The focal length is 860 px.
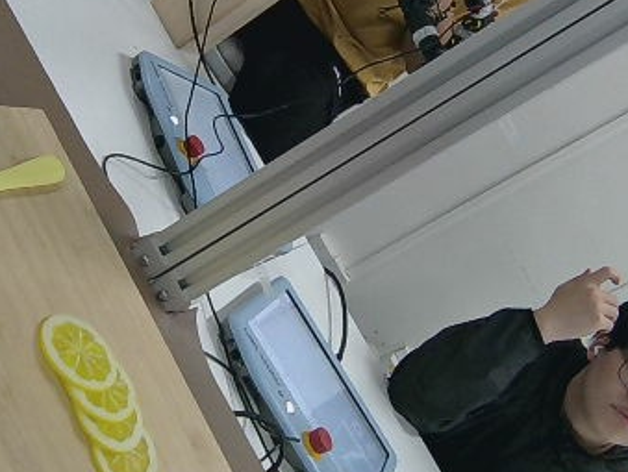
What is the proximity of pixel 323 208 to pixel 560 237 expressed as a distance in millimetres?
1961

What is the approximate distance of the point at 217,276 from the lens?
686 mm

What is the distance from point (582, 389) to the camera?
137.1 centimetres

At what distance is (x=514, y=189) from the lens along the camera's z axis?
249.6cm

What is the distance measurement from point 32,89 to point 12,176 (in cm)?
14.9

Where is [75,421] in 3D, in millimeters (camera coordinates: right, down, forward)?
(-145, 112, 524)

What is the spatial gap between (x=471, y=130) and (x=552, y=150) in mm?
1925

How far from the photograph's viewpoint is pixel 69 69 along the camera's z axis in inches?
39.68

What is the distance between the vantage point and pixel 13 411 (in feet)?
1.592

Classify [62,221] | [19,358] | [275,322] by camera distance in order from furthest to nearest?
[275,322] > [62,221] > [19,358]

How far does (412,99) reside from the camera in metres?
0.622

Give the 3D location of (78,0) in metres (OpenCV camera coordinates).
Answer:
(-0.314, -0.314, 1.123)

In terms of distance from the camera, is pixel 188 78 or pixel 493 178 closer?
pixel 188 78

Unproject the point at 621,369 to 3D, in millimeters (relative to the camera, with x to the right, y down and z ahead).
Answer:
(457, 198, 1298)

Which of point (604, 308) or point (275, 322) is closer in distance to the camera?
point (275, 322)

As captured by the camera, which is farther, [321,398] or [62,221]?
[321,398]

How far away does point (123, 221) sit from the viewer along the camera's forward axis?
0.713m

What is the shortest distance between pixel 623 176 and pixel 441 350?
1.288m

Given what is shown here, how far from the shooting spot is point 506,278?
100.30 inches

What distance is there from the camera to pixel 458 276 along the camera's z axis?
2.585 meters

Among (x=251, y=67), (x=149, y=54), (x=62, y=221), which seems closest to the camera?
(x=62, y=221)

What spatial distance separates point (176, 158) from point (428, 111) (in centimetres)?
51.8

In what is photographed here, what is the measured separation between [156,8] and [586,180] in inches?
59.47
